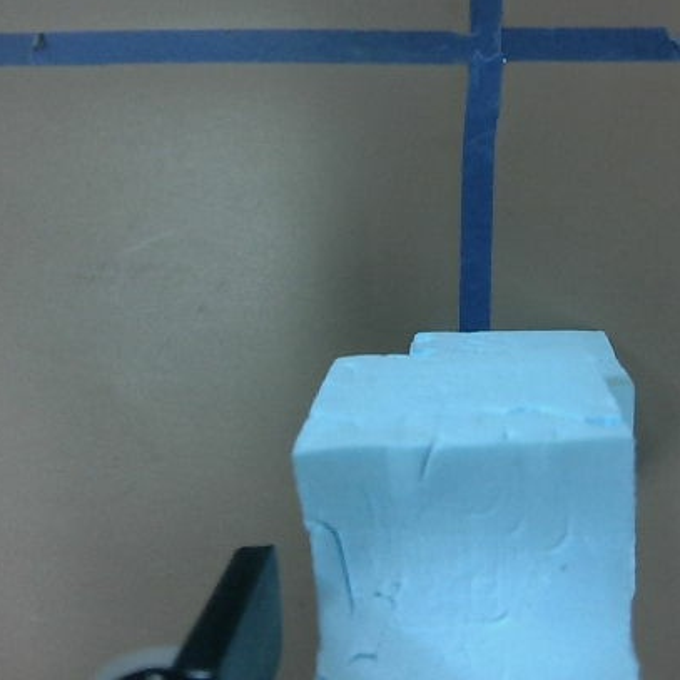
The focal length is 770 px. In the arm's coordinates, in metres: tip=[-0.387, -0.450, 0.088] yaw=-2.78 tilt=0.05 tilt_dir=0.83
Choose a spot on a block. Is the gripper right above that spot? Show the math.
Block: pixel (465, 463)
Where the gripper would land: (509, 559)
Offset right in the picture: about -0.008 m
Offset up in the picture: about 0.027 m
Picture right, in the arm's axes = (cos(yaw), sin(yaw)) = (cos(-2.78), sin(-2.78)) = (-0.935, -0.354)
Picture up, in the arm's axes = (-sin(yaw), cos(yaw)) = (0.354, -0.935)
Move = offset right * picture right + offset up * picture up = -0.008 * (-0.935, -0.354) + 0.027 * (0.354, -0.935) = (0.017, -0.022) m
Target = tip + move = (-0.387, -0.450) + (0.017, -0.022) = (-0.370, -0.472) m
Length of the move = sqrt(0.017^2 + (-0.022)^2) = 0.028 m
Lined up (within 0.02 m)? 0.028 >= 0.02, so no
